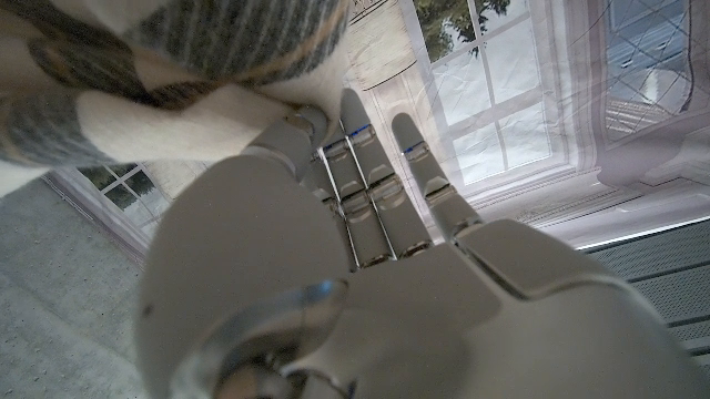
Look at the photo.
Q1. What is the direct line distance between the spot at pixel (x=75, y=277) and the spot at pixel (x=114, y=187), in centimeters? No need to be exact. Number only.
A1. 28

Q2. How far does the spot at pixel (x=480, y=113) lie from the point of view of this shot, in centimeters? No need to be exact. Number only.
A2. 50

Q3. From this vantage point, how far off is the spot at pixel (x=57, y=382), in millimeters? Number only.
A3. 629

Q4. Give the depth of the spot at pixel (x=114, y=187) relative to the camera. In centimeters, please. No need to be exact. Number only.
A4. 68

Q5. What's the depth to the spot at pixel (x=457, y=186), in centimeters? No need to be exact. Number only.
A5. 58

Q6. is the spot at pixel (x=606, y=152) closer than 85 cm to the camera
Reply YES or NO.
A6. YES.

